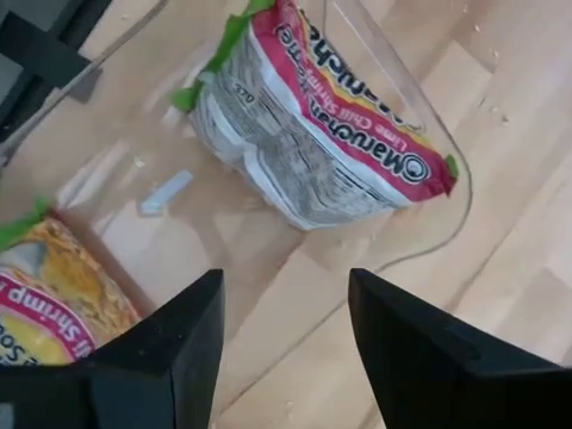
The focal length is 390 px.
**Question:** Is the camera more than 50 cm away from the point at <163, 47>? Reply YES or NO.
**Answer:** NO.

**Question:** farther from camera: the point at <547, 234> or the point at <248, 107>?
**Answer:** The point at <547, 234> is farther.

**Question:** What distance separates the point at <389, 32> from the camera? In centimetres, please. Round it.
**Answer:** It's 28 cm away.

